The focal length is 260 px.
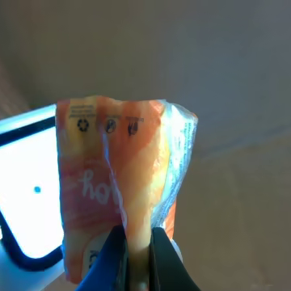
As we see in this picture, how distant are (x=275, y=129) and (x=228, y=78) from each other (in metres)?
0.053

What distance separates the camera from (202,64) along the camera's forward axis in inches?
7.80

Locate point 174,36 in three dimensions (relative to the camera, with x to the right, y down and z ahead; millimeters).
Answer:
(22, -82, 198)

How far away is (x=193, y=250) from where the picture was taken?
275 millimetres

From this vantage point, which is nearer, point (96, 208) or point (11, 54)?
point (96, 208)

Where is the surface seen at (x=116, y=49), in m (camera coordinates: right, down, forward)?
(-0.024, -0.080, 0.218)

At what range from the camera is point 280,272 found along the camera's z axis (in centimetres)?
24.8

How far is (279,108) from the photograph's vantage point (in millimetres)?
191

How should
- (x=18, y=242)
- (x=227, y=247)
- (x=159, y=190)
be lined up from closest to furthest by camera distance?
(x=159, y=190)
(x=18, y=242)
(x=227, y=247)

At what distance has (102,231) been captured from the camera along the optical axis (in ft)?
0.306

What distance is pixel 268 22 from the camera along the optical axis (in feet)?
0.565

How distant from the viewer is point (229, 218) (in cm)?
24.3

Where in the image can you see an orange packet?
(120, 169)

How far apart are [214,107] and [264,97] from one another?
0.036 meters

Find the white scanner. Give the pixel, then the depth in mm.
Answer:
(10,202), 125 mm

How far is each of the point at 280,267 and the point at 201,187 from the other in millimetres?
108

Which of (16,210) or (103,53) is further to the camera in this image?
(103,53)

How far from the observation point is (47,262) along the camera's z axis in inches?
5.15

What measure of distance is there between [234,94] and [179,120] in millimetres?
124
